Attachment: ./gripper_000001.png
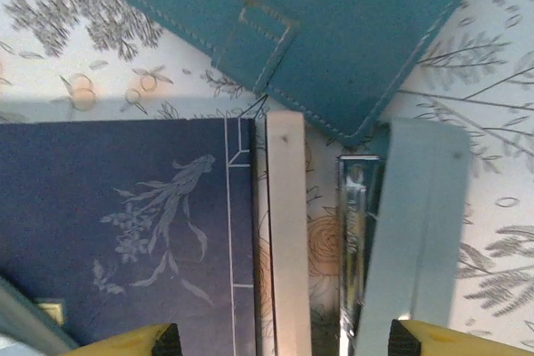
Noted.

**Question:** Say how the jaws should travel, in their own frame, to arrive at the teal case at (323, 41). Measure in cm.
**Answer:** 1.5cm to the right, 7.1cm up and 7.4cm forward in the gripper frame.

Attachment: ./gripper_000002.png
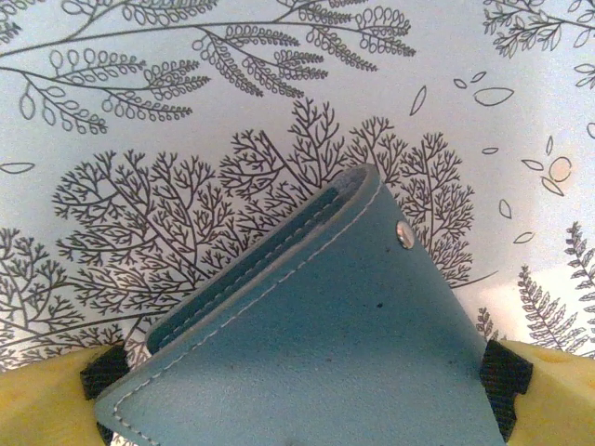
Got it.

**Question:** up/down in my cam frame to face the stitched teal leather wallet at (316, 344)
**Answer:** The gripper should go up.

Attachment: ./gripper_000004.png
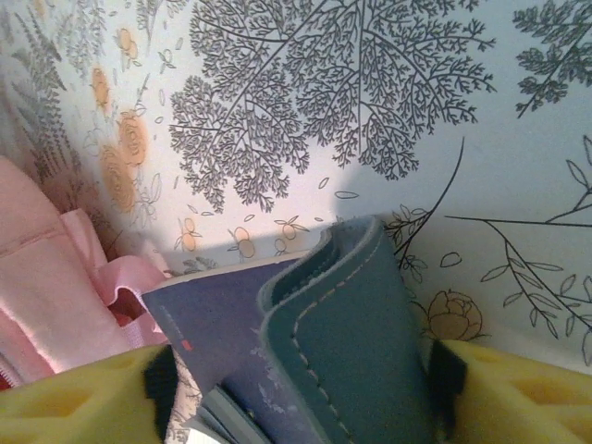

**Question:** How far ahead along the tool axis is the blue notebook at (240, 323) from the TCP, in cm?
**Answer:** The blue notebook at (240, 323): 6.0cm.

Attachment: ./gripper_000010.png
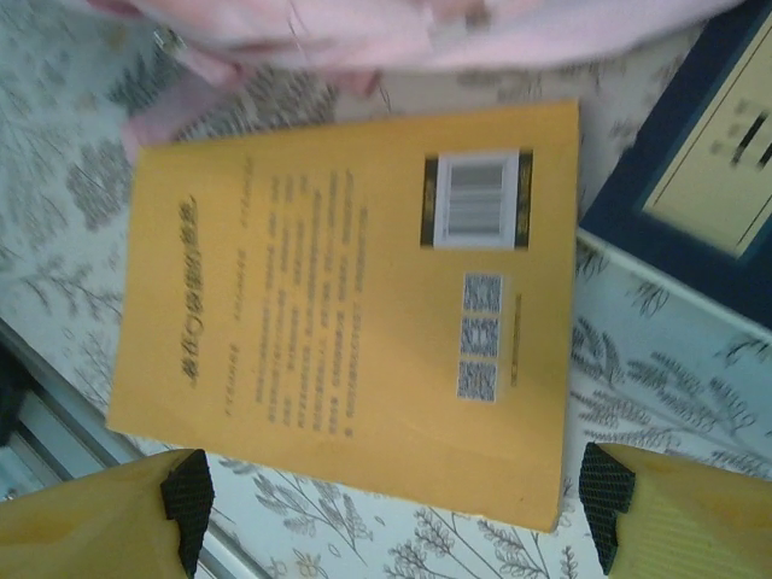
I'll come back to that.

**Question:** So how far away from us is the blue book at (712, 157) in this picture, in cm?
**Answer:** Looks like 13.8cm.

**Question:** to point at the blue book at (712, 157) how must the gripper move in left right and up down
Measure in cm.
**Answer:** Correction is 9.5cm to the right and 4.9cm up.

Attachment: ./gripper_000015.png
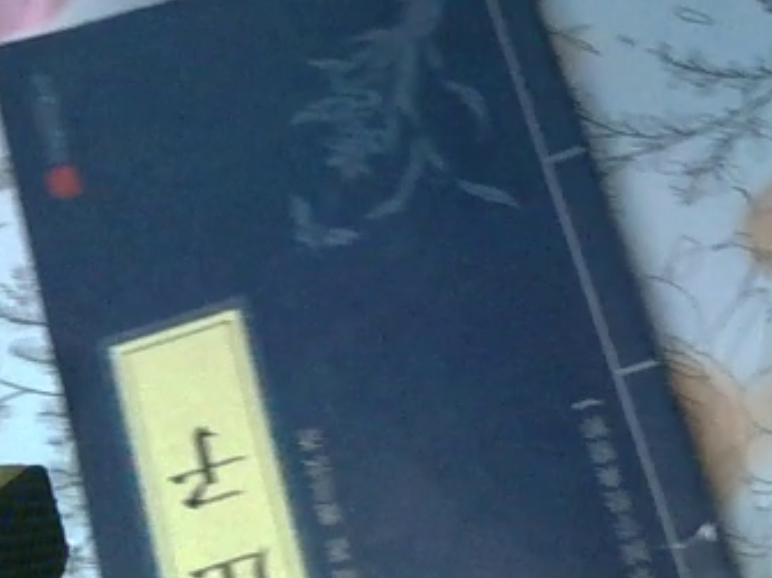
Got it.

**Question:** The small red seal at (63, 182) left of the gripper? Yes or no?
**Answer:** Yes.

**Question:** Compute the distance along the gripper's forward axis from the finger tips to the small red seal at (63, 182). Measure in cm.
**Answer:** 11.9cm forward.

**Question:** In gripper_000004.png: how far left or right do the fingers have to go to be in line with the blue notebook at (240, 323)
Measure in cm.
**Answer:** Maybe 2.7cm to the left.

